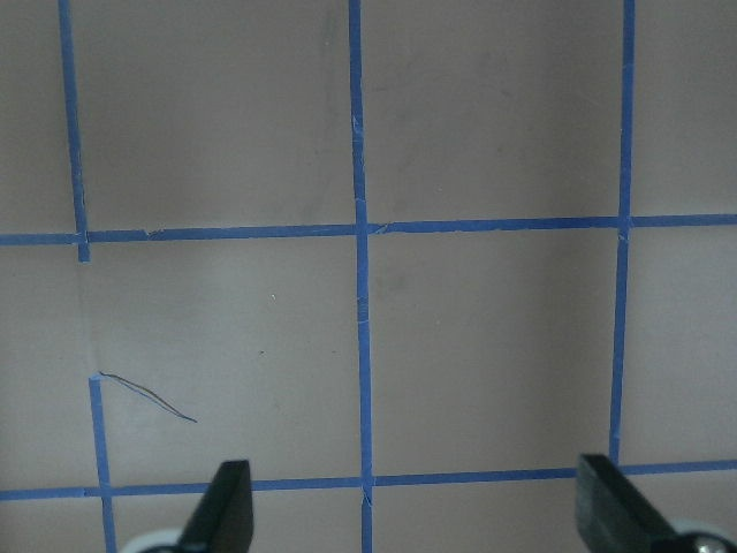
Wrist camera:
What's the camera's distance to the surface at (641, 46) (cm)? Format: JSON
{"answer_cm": 46}
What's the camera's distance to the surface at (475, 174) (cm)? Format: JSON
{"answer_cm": 47}
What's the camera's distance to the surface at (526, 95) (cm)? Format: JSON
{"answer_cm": 47}
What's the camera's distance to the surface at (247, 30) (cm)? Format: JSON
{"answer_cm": 45}
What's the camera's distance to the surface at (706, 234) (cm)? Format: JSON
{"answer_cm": 49}
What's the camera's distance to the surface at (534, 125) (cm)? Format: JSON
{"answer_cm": 47}
